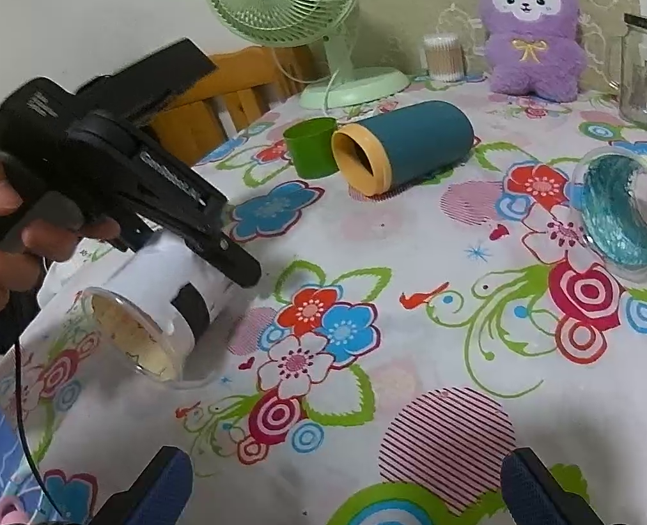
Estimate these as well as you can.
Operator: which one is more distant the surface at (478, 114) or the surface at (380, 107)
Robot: the surface at (380, 107)
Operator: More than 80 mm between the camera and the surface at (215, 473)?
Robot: yes
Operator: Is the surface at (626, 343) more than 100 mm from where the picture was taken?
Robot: yes
